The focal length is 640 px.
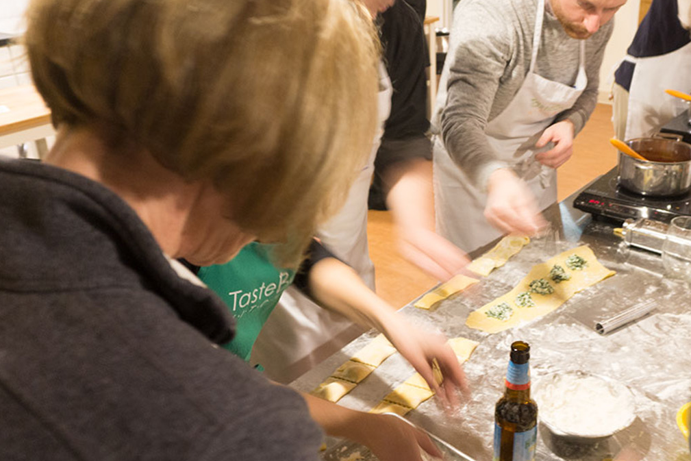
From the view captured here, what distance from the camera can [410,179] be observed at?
1950 mm

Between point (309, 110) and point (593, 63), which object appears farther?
point (593, 63)

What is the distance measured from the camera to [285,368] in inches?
66.3

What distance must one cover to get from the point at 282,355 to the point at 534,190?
1.33 meters

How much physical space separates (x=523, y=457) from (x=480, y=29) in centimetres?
160

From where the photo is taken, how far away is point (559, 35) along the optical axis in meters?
2.28

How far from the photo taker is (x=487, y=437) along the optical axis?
1.21 metres

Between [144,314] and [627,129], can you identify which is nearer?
[144,314]

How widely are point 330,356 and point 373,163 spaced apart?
2.74 feet

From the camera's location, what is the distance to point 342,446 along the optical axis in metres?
1.21

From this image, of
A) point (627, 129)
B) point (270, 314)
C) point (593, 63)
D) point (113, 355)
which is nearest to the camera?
point (113, 355)

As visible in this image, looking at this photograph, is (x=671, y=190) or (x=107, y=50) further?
(x=671, y=190)

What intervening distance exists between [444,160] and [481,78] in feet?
1.57

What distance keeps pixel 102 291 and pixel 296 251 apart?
365 mm

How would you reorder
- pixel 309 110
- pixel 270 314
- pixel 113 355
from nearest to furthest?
pixel 113 355 < pixel 309 110 < pixel 270 314

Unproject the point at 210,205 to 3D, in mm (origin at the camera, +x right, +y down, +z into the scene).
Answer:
(-135, -25, 669)

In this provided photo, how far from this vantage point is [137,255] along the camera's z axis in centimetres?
55

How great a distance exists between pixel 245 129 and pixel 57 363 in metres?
0.24

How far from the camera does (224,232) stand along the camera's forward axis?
0.72 meters

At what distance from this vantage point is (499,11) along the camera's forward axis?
2.25 meters

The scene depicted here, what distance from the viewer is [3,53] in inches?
171

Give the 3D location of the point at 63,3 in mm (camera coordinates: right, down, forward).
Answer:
(-242, -197, 580)

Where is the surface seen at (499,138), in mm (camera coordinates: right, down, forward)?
(621, -370, 2546)
